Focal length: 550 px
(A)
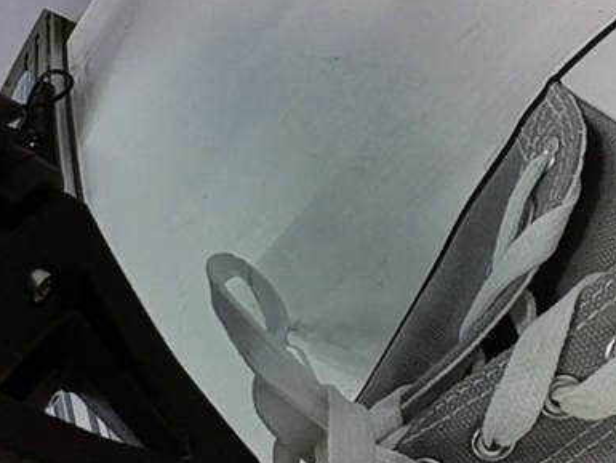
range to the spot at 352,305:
8.0in.
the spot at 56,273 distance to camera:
4.3in.
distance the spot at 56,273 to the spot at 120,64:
13.2in.
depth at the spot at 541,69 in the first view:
6.6in.
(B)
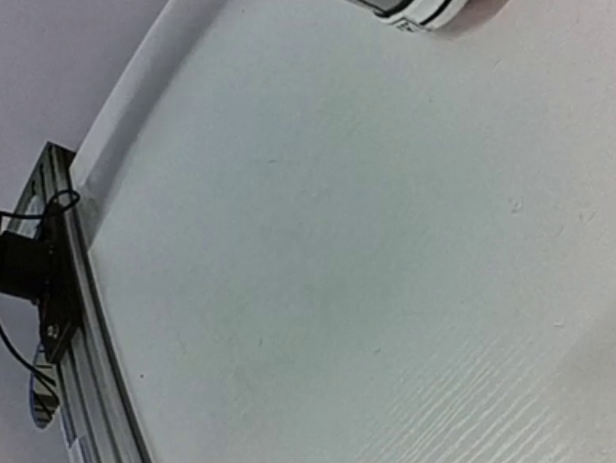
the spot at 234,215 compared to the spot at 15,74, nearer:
The spot at 234,215.
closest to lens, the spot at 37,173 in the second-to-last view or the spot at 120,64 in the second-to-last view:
The spot at 37,173 in the second-to-last view.
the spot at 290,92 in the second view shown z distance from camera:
14.1in.
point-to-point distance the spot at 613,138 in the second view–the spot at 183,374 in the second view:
11.5in.
